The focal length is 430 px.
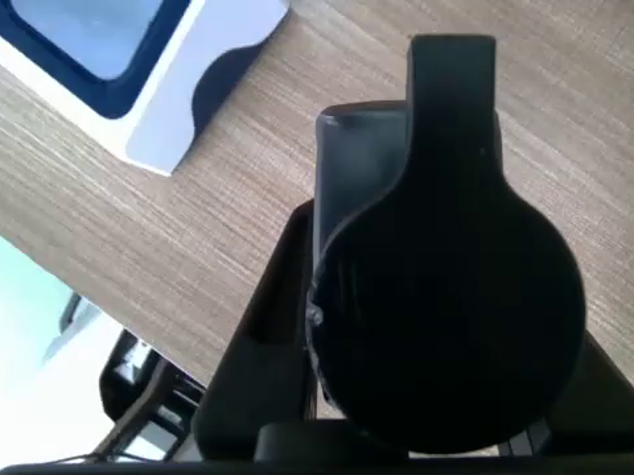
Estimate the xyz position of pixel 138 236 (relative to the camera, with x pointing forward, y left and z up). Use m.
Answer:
(0.234, 0.093, 0.000)

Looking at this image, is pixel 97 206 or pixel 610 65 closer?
pixel 610 65

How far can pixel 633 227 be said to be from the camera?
0.188 m

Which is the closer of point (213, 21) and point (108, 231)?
point (213, 21)

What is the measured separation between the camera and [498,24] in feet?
0.645

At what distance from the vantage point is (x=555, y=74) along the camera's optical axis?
0.192m

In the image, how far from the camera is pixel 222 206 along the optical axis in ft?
0.737

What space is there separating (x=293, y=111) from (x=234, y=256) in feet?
0.259

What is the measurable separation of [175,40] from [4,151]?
14.9 cm

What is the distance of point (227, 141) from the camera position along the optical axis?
8.76 inches

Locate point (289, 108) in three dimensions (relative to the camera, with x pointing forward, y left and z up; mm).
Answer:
(216, 13, 64)

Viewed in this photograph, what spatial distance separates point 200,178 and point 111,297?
0.263 ft

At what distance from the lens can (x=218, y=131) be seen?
0.731ft

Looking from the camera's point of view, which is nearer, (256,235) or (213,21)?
(213,21)

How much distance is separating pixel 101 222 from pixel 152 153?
7.0 cm

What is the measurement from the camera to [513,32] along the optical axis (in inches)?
7.69

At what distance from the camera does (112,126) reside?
0.555 feet

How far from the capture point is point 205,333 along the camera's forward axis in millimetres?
229

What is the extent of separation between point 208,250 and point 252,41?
0.103 metres

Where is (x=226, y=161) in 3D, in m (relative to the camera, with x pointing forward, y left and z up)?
(0.223, 0.045, 0.039)

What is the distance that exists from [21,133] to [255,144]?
0.428ft
